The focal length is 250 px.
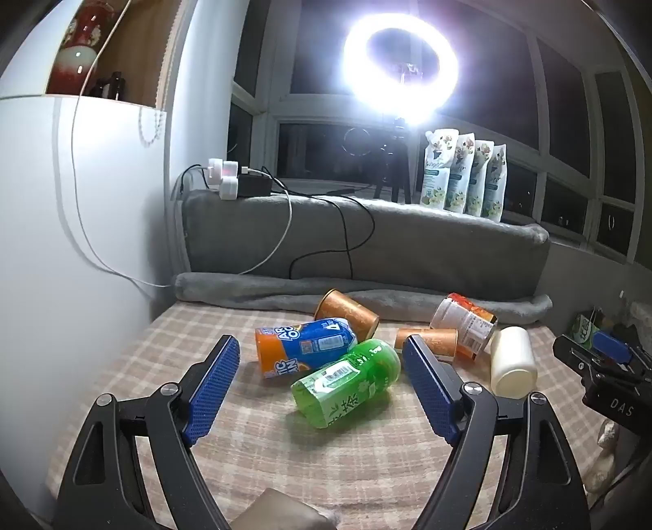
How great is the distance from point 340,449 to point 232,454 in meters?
0.109

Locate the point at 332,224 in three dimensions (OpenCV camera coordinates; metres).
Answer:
(0.020, -0.085, 0.448)

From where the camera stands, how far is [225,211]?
453 mm

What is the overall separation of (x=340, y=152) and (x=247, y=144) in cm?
45.4

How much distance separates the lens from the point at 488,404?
0.060m

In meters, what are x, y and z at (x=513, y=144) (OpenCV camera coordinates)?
(1.088, -0.717, 0.970)

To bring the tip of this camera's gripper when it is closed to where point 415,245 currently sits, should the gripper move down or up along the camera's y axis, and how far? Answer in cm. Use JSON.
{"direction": "up", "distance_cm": 8.4}

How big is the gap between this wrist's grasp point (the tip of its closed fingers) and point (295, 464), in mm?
163

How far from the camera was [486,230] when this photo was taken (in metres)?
0.428

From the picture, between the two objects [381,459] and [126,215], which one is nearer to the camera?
[381,459]

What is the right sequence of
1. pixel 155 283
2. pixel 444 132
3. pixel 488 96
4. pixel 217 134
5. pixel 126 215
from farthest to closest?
pixel 488 96 → pixel 217 134 → pixel 444 132 → pixel 155 283 → pixel 126 215

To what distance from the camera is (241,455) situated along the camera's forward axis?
0.622 feet

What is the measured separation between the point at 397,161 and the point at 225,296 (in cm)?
44.3

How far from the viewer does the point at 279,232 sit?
0.460 m

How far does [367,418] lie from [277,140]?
48.00 inches

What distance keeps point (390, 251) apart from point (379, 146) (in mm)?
892

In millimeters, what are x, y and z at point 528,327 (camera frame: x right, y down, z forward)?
(463, 126, 408)

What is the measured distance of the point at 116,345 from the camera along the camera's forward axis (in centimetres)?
32.4

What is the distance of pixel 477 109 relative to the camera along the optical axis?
3.104ft

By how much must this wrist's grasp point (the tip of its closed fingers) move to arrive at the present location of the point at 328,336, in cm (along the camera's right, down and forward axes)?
(0.9, 4.4, 17.1)

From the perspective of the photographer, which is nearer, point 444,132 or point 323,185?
point 444,132

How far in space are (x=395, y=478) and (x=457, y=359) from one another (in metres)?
0.234

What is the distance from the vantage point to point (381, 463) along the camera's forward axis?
19.0cm

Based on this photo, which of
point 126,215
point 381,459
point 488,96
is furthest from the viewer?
point 488,96

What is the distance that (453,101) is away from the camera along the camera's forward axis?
3.122 ft

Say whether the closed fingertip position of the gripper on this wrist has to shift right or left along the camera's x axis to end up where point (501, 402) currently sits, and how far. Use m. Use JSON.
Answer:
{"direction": "right", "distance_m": 0.063}
